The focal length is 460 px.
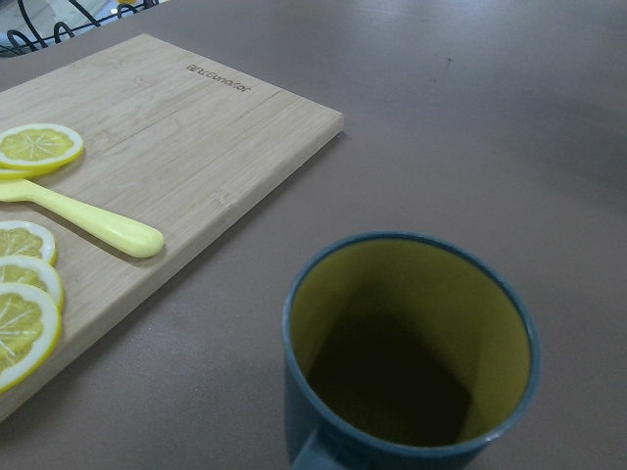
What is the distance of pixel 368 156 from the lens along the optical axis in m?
0.371

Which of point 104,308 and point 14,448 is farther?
point 104,308

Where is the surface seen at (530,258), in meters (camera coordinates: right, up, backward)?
(0.143, -0.013, -0.302)

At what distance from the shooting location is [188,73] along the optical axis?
41.1 centimetres

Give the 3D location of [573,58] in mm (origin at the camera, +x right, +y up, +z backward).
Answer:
(305, 211, -533)

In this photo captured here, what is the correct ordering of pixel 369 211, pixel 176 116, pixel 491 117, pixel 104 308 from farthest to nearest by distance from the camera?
pixel 491 117, pixel 176 116, pixel 369 211, pixel 104 308

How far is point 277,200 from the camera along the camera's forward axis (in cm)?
32.6

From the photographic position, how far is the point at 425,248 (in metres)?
0.173

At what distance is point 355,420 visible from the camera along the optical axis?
214mm

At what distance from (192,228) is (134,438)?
0.120m

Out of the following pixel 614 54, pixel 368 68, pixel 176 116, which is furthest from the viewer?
pixel 614 54

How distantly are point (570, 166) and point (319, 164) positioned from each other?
21.0cm

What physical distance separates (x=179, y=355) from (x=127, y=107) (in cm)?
22.6

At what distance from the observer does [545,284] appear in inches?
11.29

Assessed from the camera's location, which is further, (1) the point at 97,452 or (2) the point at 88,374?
(2) the point at 88,374

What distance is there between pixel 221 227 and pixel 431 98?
264mm

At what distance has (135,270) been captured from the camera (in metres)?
0.252

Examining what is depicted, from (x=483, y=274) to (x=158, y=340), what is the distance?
168 millimetres

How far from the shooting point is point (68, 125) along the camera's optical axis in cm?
34.2

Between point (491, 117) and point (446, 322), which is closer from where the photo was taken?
point (446, 322)

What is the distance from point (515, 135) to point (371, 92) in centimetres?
13.9

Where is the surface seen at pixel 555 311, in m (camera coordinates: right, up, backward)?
(0.145, -0.044, -0.272)

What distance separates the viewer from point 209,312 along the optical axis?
0.256 m
